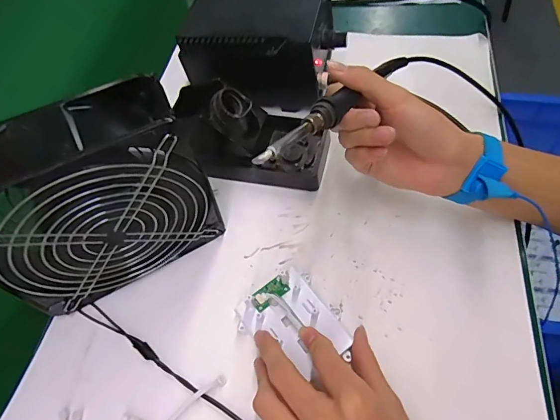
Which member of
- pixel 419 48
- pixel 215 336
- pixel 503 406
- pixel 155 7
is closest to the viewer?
pixel 503 406

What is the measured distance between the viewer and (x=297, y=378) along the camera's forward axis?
249mm

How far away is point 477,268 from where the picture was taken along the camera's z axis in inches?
12.60

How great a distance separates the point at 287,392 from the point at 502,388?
0.520 feet

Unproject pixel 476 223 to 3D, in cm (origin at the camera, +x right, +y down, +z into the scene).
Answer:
(17.8, 1.2, 33.8)

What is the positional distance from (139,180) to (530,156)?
304mm

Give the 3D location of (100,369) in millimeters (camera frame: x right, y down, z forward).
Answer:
(-136, 122, 311)

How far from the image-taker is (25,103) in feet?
3.129

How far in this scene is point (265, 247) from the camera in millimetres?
354

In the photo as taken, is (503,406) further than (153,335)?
No

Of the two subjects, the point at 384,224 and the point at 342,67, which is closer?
the point at 342,67

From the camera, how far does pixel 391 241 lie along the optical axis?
34.5 cm

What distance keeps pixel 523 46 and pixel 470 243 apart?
162.6cm

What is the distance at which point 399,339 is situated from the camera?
301 millimetres

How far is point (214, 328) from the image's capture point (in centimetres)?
32.3

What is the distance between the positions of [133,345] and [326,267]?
0.166 metres

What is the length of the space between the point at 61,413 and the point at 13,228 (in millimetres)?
149

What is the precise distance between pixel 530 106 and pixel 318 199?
0.492m

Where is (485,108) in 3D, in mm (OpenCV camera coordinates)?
(218, -108, 397)

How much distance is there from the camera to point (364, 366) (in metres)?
0.273

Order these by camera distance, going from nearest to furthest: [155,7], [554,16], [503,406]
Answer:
[503,406] < [155,7] < [554,16]

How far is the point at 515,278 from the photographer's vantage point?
1.015 ft

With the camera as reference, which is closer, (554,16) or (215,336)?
(215,336)
